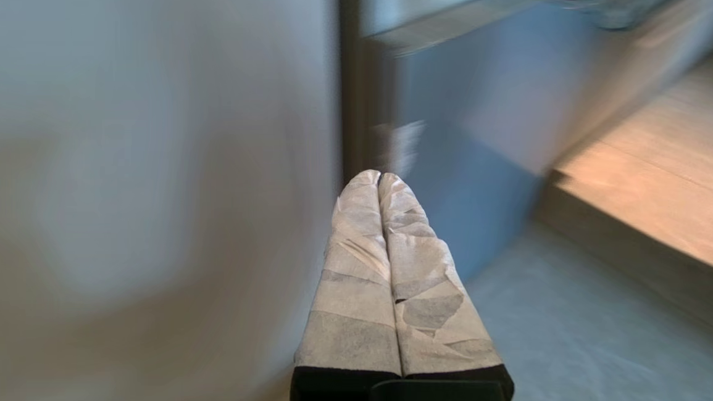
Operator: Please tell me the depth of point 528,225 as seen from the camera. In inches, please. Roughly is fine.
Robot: 51 in, roughly.
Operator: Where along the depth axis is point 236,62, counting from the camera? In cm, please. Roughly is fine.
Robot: The camera is 38 cm from point 236,62.
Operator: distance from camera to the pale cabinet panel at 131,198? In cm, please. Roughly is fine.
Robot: 38 cm.
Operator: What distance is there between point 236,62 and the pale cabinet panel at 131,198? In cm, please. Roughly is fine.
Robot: Just about 17 cm.
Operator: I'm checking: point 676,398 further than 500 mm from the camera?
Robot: Yep
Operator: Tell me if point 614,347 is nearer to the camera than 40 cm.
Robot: Nope
